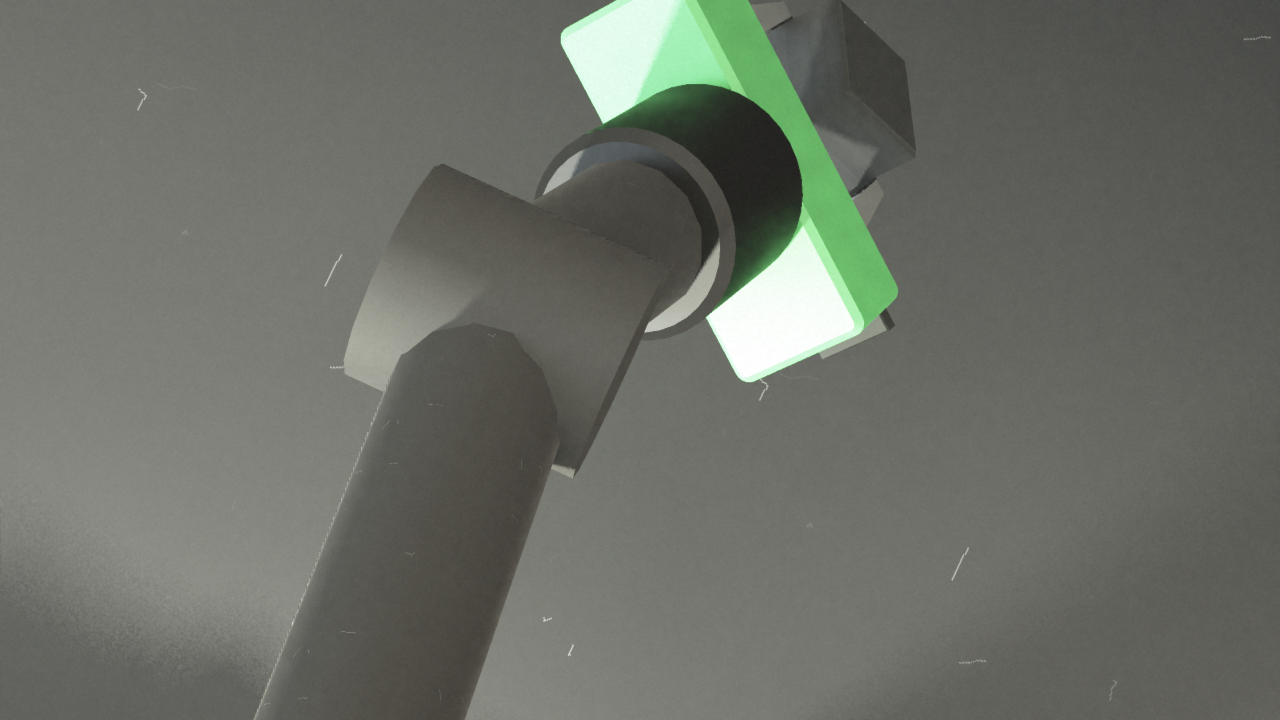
| less depth (pixel x=450, y=398 vs pixel x=1252, y=365) | pixel x=450, y=398 |
| less depth (pixel x=356, y=637 vs pixel x=729, y=21) | pixel x=356, y=637 |
| less depth (pixel x=711, y=508 vs pixel x=570, y=334) | pixel x=570, y=334 |
| depth at pixel x=529, y=216 | 582 mm |
